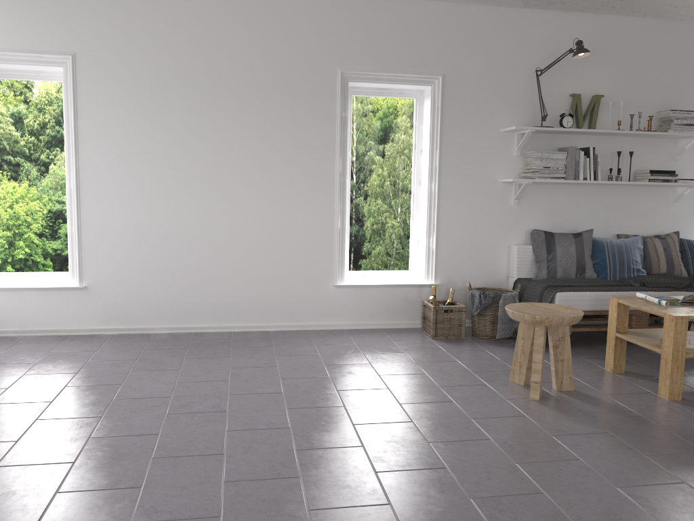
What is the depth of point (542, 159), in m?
4.992
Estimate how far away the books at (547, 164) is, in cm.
500.0
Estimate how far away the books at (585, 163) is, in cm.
502.1
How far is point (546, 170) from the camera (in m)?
5.008
